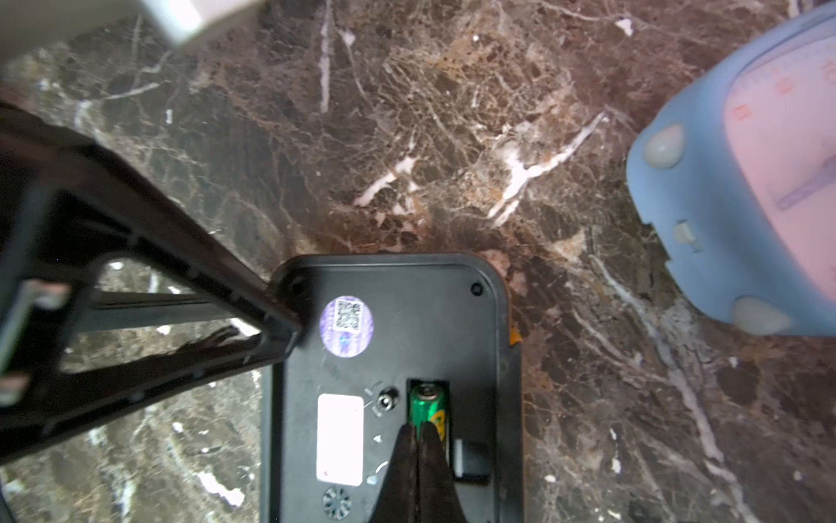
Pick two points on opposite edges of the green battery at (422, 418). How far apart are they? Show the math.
True span ≈ 1.4 cm
Endpoints: (409, 419), (447, 417)
Span in the image = √((447 - 409)² + (419 - 417)²) = 38 px
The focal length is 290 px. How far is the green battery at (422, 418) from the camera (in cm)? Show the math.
Depth = focal length × true span / span in the image = 290 × 1.4 / 38 = 10.7 cm
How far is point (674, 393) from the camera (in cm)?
12.9
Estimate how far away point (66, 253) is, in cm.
6.0
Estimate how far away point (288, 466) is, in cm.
12.1
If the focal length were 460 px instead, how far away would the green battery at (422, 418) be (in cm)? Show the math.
Depth = focal length × true span / span in the image = 460 × 1.4 / 38 = 16.9 cm
